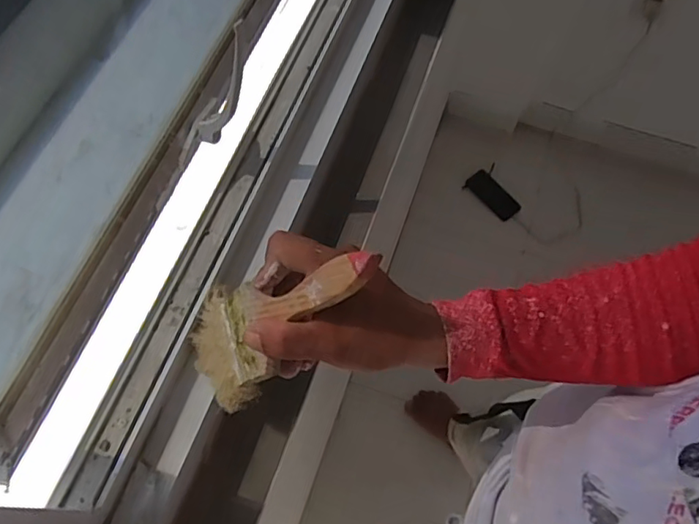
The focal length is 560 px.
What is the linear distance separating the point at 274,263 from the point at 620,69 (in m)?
1.38

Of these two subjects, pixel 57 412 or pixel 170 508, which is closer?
pixel 170 508

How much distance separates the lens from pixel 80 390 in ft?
4.63

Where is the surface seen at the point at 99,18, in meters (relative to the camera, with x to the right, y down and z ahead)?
(-0.899, -0.874, 2.012)

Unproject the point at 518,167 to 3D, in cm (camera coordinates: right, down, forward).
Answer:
(49.2, -27.4, 162.9)

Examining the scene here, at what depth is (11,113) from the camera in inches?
67.69

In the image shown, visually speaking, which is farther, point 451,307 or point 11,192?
point 11,192

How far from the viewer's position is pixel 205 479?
17.03 inches

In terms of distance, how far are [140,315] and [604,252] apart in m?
1.24

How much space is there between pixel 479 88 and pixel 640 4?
449mm

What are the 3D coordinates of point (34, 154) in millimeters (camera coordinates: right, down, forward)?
(-924, -317, 1646)

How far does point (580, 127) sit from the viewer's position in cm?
162.6

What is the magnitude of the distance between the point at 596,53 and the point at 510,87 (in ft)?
0.79

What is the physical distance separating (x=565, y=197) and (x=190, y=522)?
143.7 centimetres

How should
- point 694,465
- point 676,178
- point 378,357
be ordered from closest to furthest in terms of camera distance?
point 694,465 → point 378,357 → point 676,178

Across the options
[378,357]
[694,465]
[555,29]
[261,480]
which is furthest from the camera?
[555,29]

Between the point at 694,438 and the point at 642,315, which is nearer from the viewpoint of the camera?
the point at 694,438

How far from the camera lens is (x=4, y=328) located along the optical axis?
4.565 ft

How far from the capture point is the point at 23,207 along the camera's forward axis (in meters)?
1.55

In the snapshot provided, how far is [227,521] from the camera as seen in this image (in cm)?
42.8

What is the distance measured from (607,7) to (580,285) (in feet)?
3.71

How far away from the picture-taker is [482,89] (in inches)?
62.30

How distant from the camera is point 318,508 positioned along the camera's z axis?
122.1 cm
